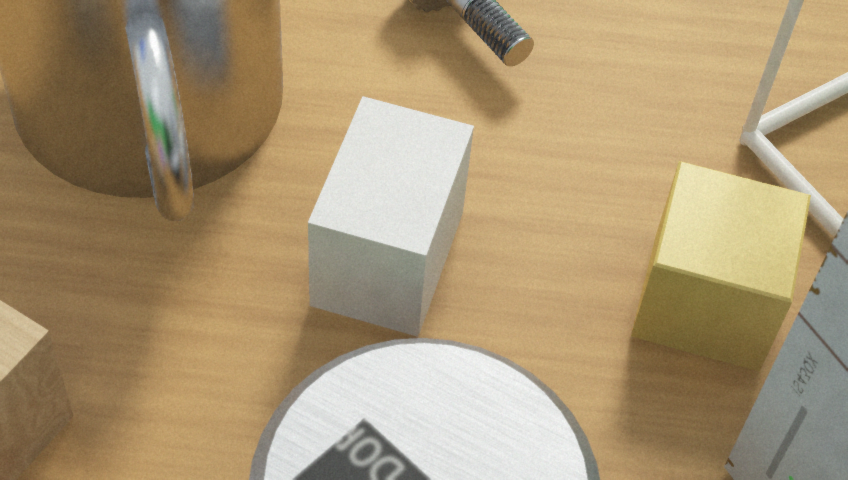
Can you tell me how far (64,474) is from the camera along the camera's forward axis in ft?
1.268

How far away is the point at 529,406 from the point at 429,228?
0.181ft

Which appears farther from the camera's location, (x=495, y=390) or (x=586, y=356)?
(x=586, y=356)

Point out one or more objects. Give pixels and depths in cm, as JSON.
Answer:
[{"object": "bolt", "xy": [489, 26], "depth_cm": 46.2}, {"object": "block", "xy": [388, 215], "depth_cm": 39.0}]

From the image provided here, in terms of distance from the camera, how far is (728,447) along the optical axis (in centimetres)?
40.1

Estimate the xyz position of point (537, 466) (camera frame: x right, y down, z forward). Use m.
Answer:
(0.027, 0.054, 0.356)

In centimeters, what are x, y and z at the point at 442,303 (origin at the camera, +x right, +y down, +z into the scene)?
(0.5, 1.8, 42.3)

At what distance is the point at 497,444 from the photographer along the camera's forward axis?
35.9 centimetres

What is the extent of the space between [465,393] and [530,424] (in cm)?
1.8

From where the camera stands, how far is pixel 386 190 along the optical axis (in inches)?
15.54

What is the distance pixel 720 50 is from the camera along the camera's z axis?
0.486 meters

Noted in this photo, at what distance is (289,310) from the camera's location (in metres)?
0.419

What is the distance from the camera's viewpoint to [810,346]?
13.15 inches

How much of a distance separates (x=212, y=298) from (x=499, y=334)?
0.268 ft

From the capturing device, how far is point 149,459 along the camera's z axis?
39.0 centimetres

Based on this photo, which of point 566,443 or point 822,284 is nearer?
point 822,284

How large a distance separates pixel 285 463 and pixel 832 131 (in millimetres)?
217

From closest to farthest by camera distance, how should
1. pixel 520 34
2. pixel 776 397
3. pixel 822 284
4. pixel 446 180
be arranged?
pixel 822 284 → pixel 776 397 → pixel 446 180 → pixel 520 34
